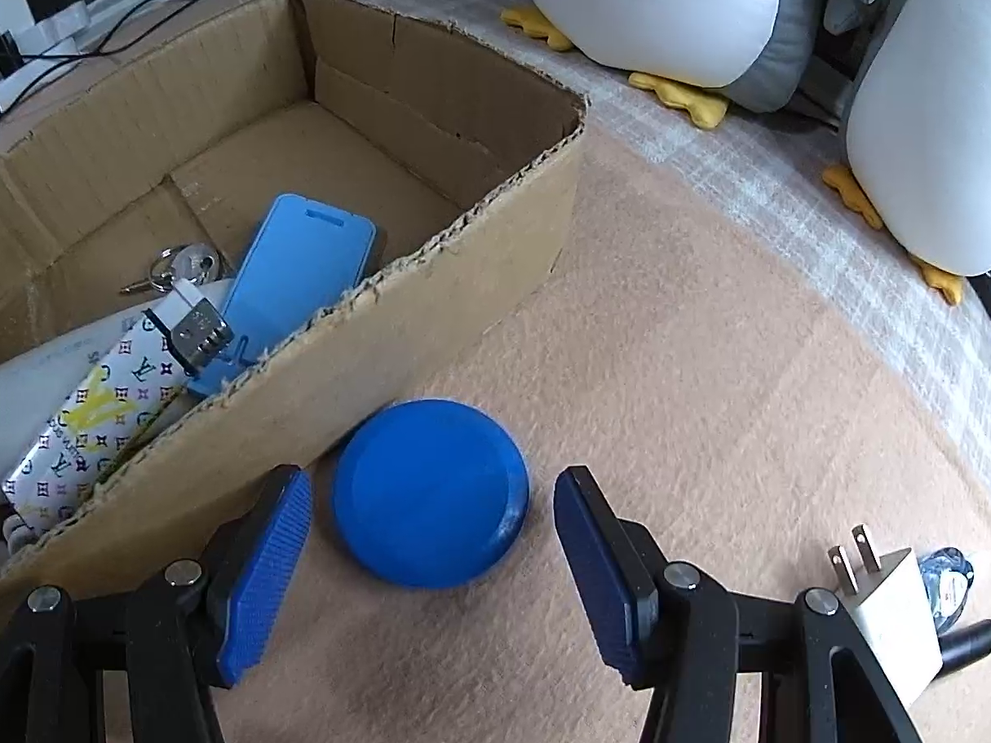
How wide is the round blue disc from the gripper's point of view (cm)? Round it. 5
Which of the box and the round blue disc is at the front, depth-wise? round blue disc
